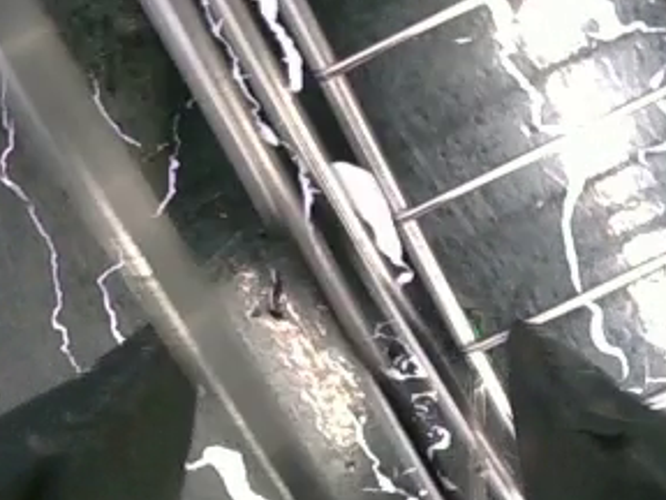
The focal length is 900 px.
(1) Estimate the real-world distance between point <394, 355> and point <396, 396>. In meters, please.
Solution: 0.010 m
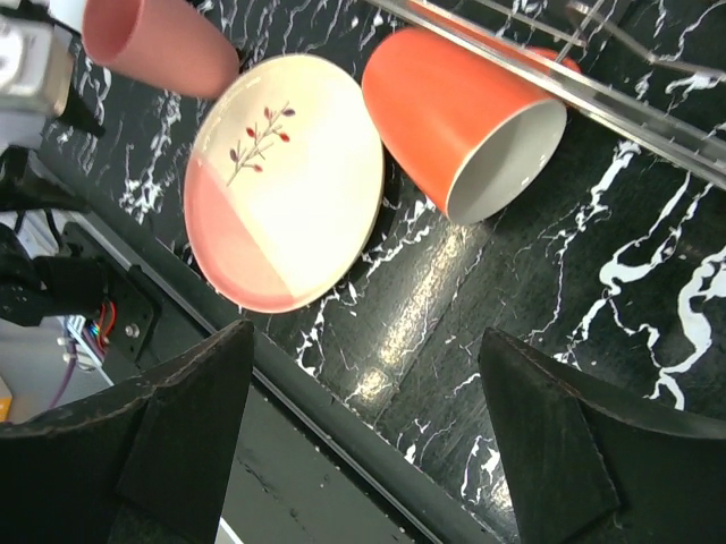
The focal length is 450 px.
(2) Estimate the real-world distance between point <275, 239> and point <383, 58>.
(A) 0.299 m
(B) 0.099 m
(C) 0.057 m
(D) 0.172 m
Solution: D
